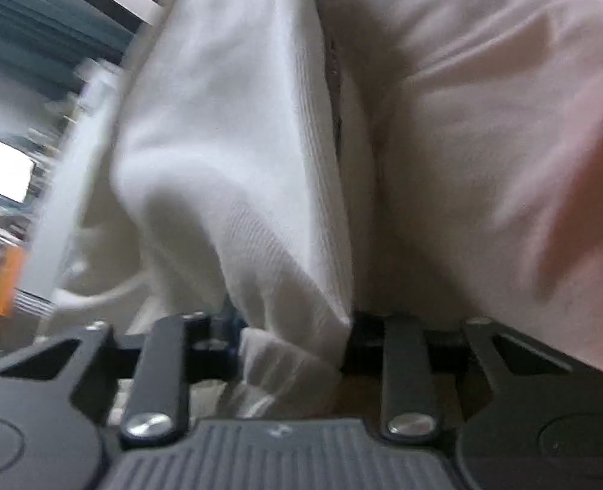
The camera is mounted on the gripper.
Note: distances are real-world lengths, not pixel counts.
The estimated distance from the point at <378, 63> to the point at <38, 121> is 7 ft.
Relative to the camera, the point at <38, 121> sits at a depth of 6 ft.
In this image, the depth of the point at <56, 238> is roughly 4 ft.
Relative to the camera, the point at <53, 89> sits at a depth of 6 ft.
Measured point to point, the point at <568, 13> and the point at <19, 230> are 6 ft apart.
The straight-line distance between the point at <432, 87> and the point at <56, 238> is 4 ft.
